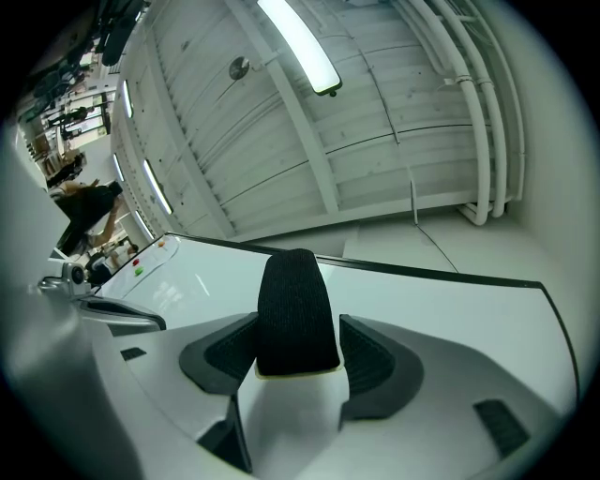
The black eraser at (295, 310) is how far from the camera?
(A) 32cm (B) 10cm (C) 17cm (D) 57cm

B

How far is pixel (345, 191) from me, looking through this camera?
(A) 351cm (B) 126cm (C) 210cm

B

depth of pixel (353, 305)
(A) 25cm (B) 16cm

B

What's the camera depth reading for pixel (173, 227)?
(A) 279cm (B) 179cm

A

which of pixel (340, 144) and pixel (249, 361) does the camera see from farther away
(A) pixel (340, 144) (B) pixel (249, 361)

A

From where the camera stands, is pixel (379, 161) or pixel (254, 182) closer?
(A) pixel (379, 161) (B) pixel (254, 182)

A

